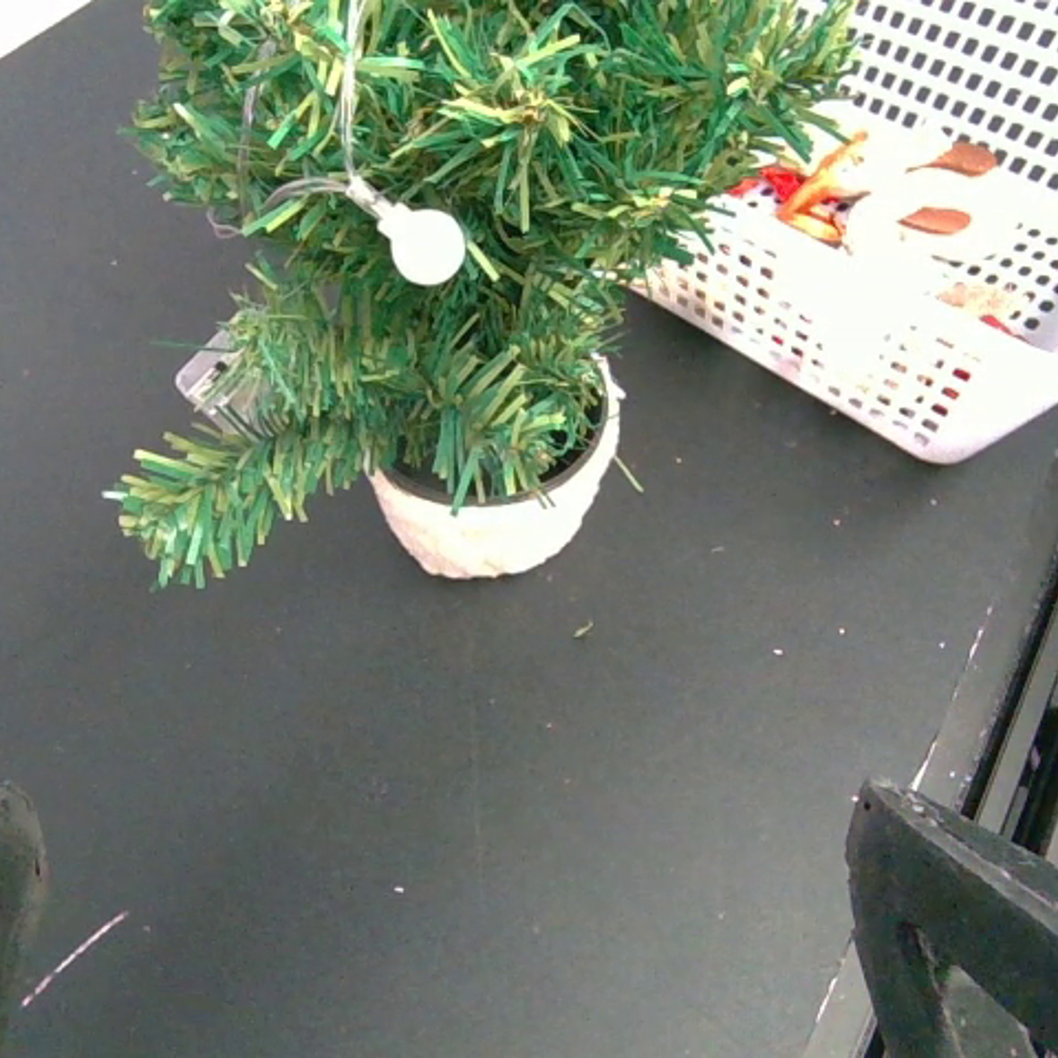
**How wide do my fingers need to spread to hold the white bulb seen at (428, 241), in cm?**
About 1.5 centimeters.

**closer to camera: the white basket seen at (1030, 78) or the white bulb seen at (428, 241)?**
The white bulb sits closer.

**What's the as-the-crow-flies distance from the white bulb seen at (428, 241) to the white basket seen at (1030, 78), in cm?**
Around 43.6 centimeters.

